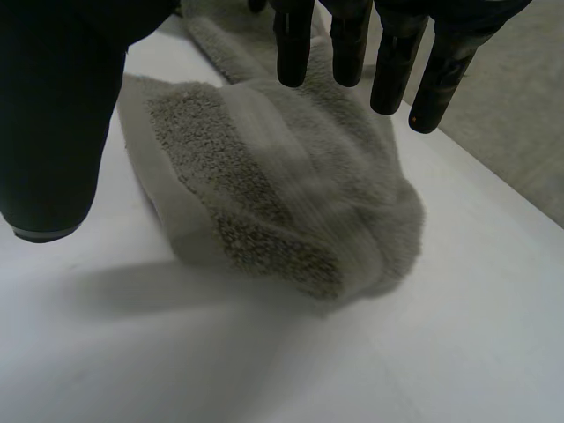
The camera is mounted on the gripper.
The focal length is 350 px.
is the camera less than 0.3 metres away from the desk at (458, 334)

Yes

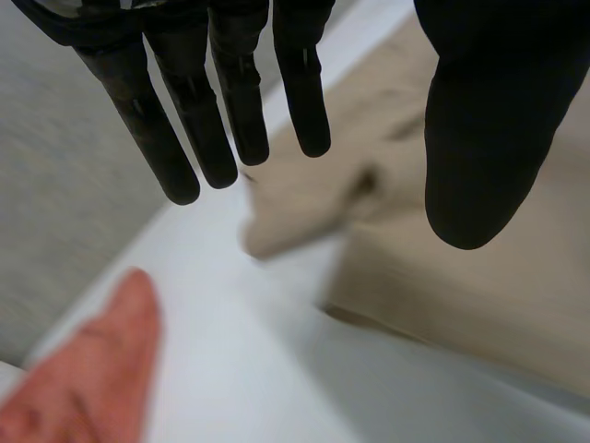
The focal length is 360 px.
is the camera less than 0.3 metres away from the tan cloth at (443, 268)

Yes

